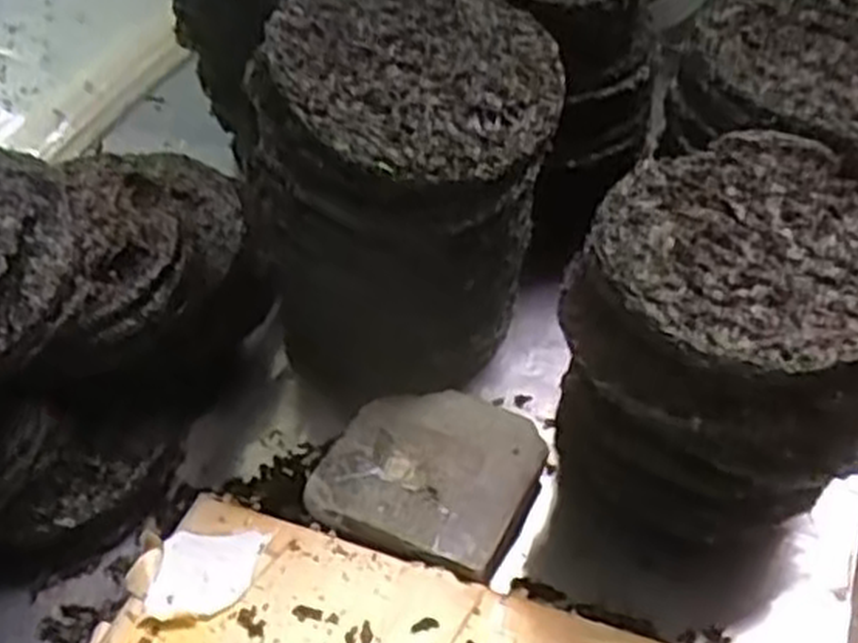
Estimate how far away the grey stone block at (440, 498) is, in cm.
72.3
